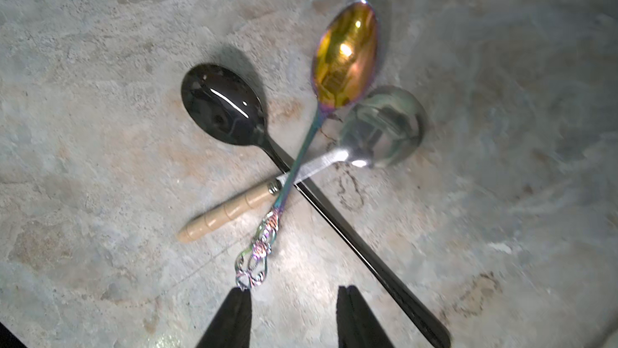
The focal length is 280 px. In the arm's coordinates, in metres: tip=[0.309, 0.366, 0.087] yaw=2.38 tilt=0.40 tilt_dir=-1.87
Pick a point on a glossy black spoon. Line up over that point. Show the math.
Glossy black spoon: pixel (226, 106)
Spot straight below the gripper: (312, 215)
Offset right in the image ≈ -0.049 m
Offset up in the image ≈ 0.061 m
Image right, in the arm's axes = (cos(yaw), sin(yaw)) = (cos(2.38), sin(2.38)) = (-0.724, 0.690)
Image up, in the arm's axes = (-sin(yaw), cos(yaw)) = (-0.690, -0.724)
Move = offset right * image right + offset up * image up = -0.049 * (-0.724, 0.690) + 0.061 * (-0.690, -0.724) = (-0.007, -0.078) m
Goal = tip + move = (0.309, 0.366) + (-0.007, -0.078) = (0.302, 0.288) m
Length of the move = sqrt((-0.007)^2 + (-0.078)^2) = 0.078 m
Already lined up (within 0.02 m)? 0.078 >= 0.02, so no
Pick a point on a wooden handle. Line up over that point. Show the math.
Wooden handle: pixel (226, 213)
Spot straight below the gripper: (312, 215)
Offset right in the image ≈ -0.054 m
Offset up in the image ≈ -0.002 m
Image right, in the arm's axes = (cos(yaw), sin(yaw)) = (cos(2.38), sin(2.38)) = (-0.724, 0.690)
Image up, in the arm's axes = (-sin(yaw), cos(yaw)) = (-0.690, -0.724)
Move = offset right * image right + offset up * image up = -0.054 * (-0.724, 0.690) + (-0.002) * (-0.690, -0.724) = (0.040, -0.036) m
Goal = tip + move = (0.309, 0.366) + (0.040, -0.036) = (0.349, 0.330) m
Length of the move = sqrt(0.040^2 + (-0.036)^2) = 0.054 m
Already lined up (within 0.02 m)? 0.054 >= 0.02, so no
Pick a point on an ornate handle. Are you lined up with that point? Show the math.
Ornate handle: pixel (264, 237)
Spot straight below the gripper: (312, 215)
Offset right in the image ≈ -0.031 m
Offset up in the image ≈ -0.017 m
Image right, in the arm's axes = (cos(yaw), sin(yaw)) = (cos(2.38), sin(2.38)) = (-0.724, 0.690)
Image up, in the arm's axes = (-sin(yaw), cos(yaw)) = (-0.690, -0.724)
Move = offset right * image right + offset up * image up = -0.031 * (-0.724, 0.690) + (-0.017) * (-0.690, -0.724) = (0.034, -0.009) m
Goal = tip + move = (0.309, 0.366) + (0.034, -0.009) = (0.343, 0.357) m
Length of the move = sqrt(0.034^2 + (-0.009)^2) = 0.035 m
Lined up (within 0.02 m)? 0.035 >= 0.02, so no
